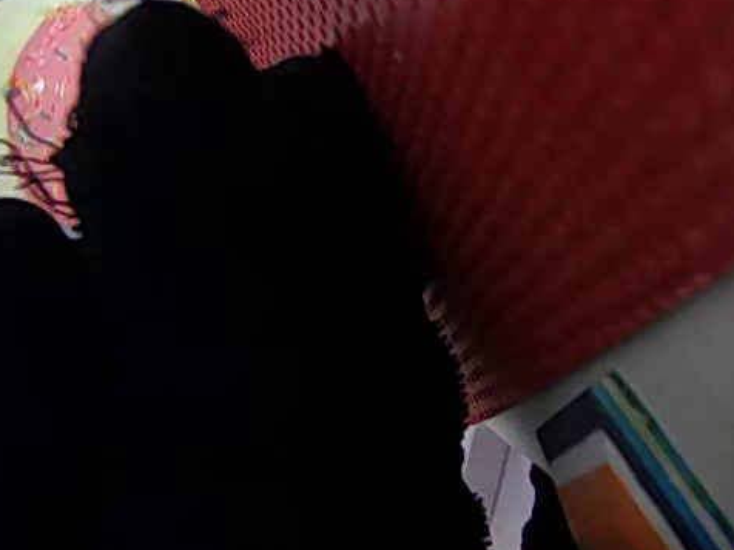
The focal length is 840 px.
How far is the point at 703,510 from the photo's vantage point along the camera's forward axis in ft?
0.257

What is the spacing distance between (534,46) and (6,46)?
0.832 ft

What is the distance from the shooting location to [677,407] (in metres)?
0.076

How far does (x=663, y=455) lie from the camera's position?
8.0cm

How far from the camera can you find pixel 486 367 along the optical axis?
0.338 ft

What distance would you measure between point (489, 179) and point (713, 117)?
30mm

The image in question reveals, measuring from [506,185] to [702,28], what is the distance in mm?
31

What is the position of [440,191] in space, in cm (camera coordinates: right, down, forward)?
(0.9, -1.0, 9.6)

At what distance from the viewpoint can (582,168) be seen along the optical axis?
0.072 meters

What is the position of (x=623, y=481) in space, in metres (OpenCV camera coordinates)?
(0.027, 0.021, 0.087)

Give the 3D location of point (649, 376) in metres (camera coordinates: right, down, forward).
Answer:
(0.027, 0.009, 0.077)

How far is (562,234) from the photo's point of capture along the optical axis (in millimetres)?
79

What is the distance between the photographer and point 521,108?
0.248ft

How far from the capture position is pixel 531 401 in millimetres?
97

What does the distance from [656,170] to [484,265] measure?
0.105ft

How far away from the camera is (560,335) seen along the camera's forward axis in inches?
3.41
